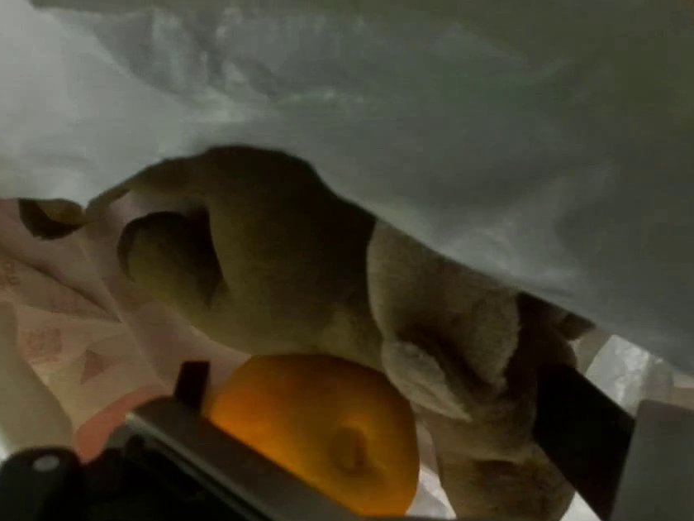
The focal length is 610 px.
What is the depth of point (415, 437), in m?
0.21
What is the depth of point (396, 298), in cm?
15.9
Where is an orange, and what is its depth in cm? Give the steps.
Location: (311, 408)
Edges: (242, 365), (418, 475)
Size in pixels = sqrt((418 - 242)^2 + (475 - 365)^2) = 208 px
Physical size ≈ 7.1 cm
Depth = focal length * physical size / size in pixels = 610 * 7.1 / 208 = 20.8 cm
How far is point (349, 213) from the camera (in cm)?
19.0
